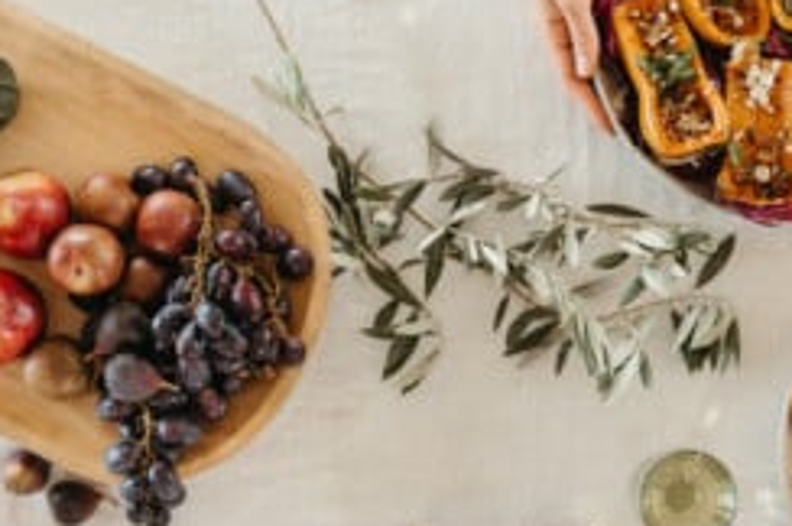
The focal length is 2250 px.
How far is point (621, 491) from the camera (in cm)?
170.5
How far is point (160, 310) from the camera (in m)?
1.564
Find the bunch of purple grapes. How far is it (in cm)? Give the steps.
Pixel: (193, 336)
Edge pixels: (128, 517), (251, 180)
Span in the image = √((251 - 128)² + (517 - 180)²) = 359 px
True span ≈ 24.9 cm
Depth = focal length · true span / span in the image = 2250 · 24.9 / 359 = 156.1 cm
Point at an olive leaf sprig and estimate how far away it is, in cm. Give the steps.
Pixel: (520, 251)
Edge pixels: (261, 82), (735, 355)
Span in the image = √((735 - 261)² + (355 - 82)²) = 547 px
True span ≈ 40.5 cm
Depth = focal length · true span / span in the image = 2250 · 40.5 / 547 = 166.6 cm
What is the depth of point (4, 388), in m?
1.603
